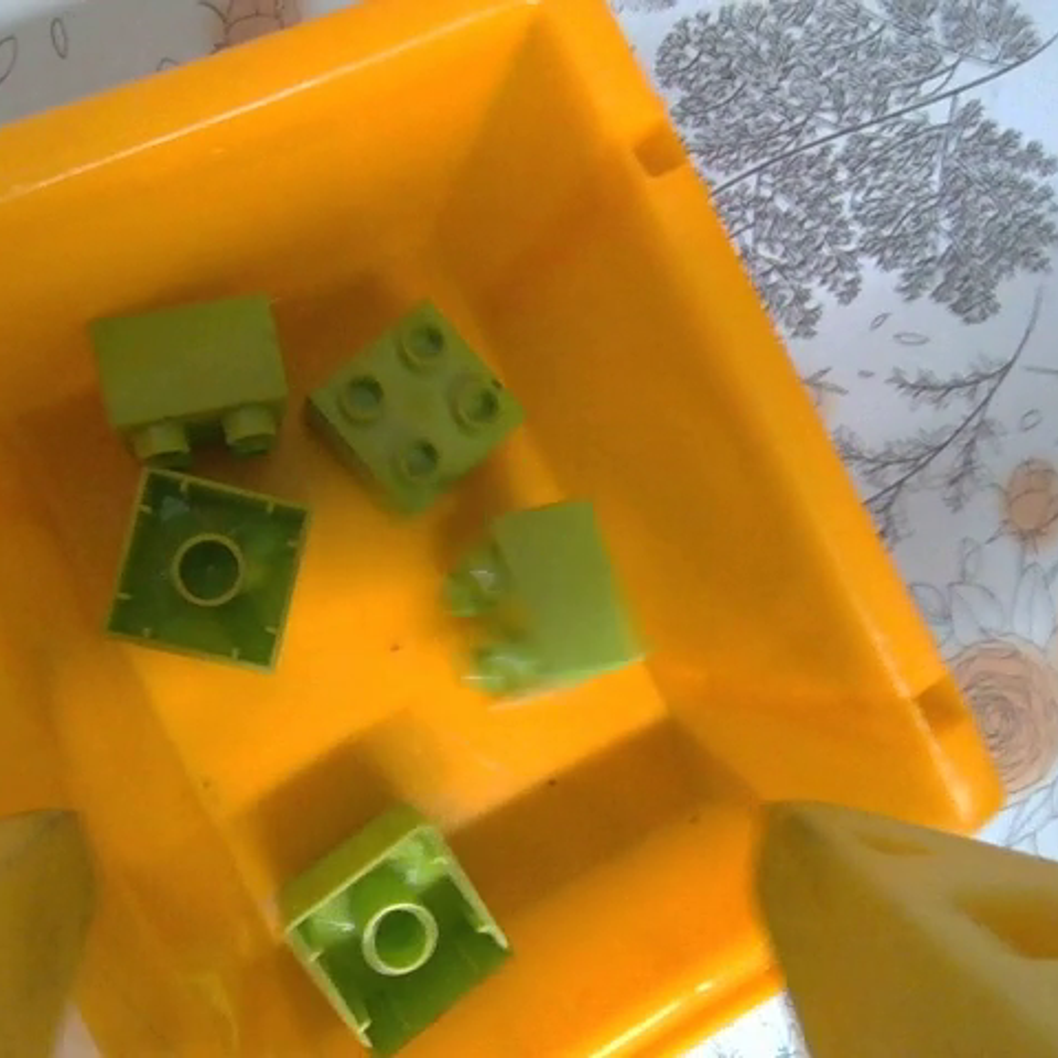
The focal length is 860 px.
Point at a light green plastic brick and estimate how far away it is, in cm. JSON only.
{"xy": [391, 926], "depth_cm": 15.9}
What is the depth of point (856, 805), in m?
0.144
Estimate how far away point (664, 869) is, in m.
0.178
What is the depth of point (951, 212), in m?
0.218
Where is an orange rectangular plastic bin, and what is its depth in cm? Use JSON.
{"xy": [479, 155], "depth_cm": 15.3}
